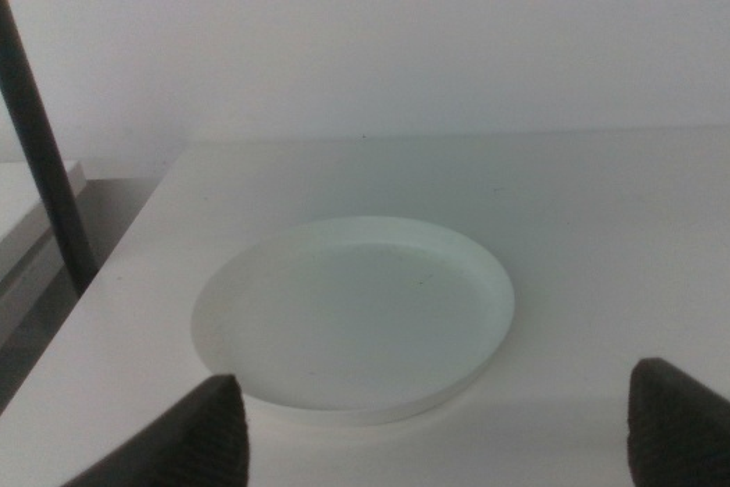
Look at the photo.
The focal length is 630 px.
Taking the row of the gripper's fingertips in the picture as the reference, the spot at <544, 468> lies below it.
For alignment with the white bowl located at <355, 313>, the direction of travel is left.
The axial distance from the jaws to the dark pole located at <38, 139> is 30cm.
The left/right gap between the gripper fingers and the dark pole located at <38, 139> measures 25cm to the left.
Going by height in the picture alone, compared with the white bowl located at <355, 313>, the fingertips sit lower.
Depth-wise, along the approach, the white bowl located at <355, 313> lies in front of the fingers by 24cm.
